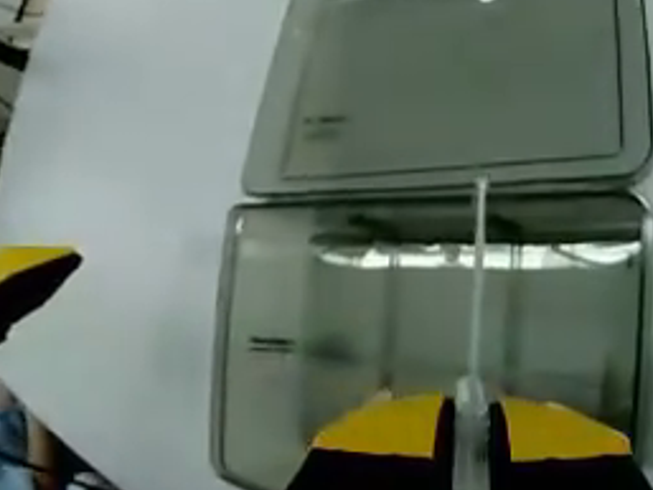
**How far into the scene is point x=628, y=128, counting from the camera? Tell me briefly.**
Measured from the camera, point x=628, y=128 is 13.6 centimeters away.

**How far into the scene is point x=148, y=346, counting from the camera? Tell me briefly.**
Measured from the camera, point x=148, y=346 is 33.5 centimeters away.

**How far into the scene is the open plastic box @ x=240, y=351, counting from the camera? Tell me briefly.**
Measured from the camera, the open plastic box @ x=240, y=351 is 22.3 centimeters away.

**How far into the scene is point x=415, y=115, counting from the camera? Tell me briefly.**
Measured from the camera, point x=415, y=115 is 19.5 centimeters away.

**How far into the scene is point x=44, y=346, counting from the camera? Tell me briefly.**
Measured from the camera, point x=44, y=346 is 46.3 centimeters away.

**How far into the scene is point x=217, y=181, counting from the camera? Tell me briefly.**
Measured from the camera, point x=217, y=181 is 31.0 centimeters away.

